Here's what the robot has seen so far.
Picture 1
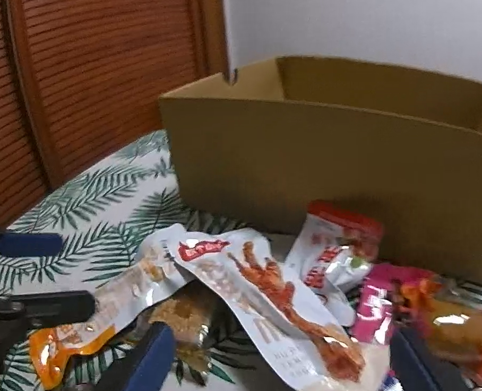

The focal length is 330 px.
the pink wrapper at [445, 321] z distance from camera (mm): 149
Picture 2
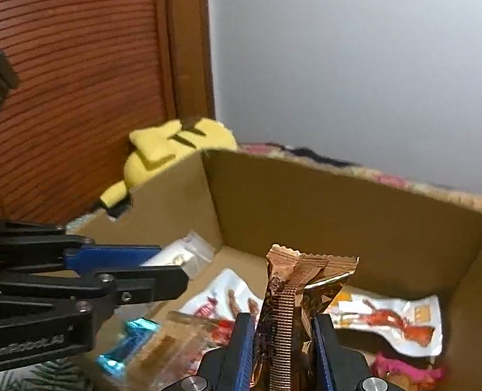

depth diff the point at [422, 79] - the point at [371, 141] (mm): -329
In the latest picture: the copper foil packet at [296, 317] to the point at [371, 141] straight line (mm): 1890
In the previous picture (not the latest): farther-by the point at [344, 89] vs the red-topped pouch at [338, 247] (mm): 185
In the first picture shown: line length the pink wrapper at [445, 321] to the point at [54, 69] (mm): 950
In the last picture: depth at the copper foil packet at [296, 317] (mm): 111
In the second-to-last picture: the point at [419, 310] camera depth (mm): 165
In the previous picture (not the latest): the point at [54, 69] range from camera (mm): 732
